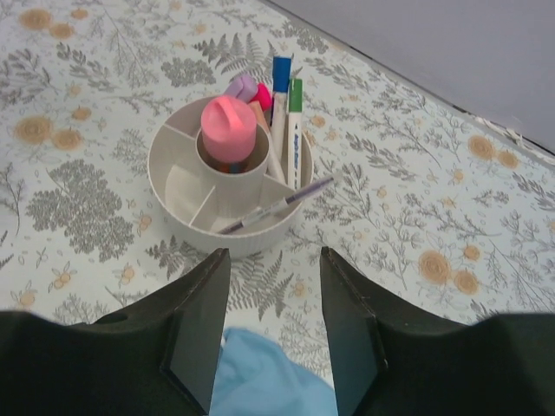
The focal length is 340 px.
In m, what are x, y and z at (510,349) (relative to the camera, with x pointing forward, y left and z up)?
(0.033, -0.023, -0.013)

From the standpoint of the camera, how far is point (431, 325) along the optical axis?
6.6 cm

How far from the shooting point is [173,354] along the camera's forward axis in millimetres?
71

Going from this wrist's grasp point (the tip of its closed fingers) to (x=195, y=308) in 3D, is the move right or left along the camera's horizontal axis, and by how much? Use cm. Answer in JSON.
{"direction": "left", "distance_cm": 2.0}

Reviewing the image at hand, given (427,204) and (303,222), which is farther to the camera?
(427,204)

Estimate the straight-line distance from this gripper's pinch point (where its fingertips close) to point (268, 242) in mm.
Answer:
171

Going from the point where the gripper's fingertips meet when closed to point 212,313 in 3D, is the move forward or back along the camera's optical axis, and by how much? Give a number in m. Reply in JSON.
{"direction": "back", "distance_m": 0.039}

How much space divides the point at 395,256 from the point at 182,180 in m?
0.255

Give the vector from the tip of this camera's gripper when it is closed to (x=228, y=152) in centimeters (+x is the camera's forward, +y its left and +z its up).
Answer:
(10.9, 3.6, 6.4)

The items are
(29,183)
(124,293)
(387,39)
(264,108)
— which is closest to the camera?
(264,108)

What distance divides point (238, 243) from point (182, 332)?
0.722 ft

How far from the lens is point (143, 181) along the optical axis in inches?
15.30

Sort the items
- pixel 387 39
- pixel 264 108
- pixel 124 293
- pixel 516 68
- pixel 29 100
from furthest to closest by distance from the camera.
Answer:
pixel 387 39
pixel 516 68
pixel 29 100
pixel 124 293
pixel 264 108

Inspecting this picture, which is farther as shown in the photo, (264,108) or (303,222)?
(303,222)

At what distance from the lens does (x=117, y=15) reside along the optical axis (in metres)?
0.481

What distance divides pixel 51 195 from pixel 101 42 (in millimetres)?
230

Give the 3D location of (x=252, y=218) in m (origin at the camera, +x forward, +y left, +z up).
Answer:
(0.310, 0.023, -0.006)

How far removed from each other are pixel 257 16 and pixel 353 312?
542 millimetres

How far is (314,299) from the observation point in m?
0.363

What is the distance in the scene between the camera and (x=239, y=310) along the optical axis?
13.71 inches

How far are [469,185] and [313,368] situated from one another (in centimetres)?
31.0

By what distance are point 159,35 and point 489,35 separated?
17.33 inches

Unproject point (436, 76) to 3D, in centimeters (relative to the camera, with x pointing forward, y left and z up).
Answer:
(50.7, -23.8, 20.3)

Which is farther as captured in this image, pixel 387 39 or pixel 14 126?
pixel 387 39

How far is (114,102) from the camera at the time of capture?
0.424 meters

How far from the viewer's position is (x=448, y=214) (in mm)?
425

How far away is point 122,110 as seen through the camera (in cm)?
42.1
